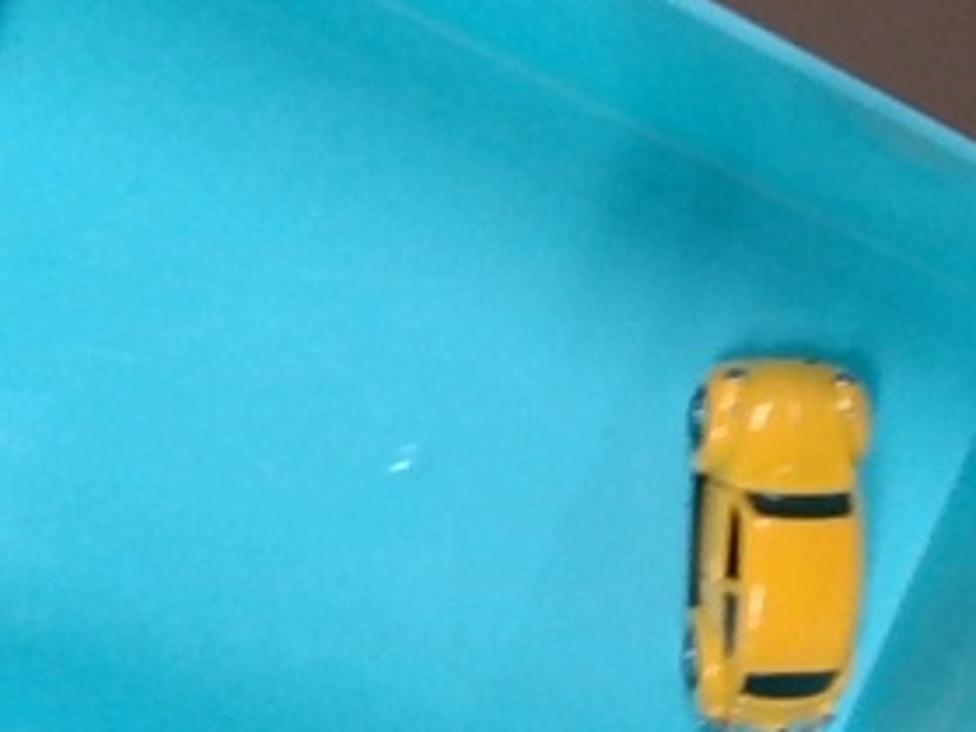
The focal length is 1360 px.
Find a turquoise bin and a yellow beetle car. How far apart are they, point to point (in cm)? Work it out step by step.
Turquoise bin: at (166, 257), depth ≈ 35.0 cm
Yellow beetle car: at (778, 425), depth ≈ 36.6 cm
Gap in the image plane ≈ 16.5 cm
Depth gap = 36.6 - 35.0 = 1.6 cm
Distance = √(gap in the image plane² + depth gap²) = √(16.5² + 1.6²) = 16.6 cm
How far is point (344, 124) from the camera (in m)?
0.36
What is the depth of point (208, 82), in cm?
34.7
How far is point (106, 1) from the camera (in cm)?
34.0
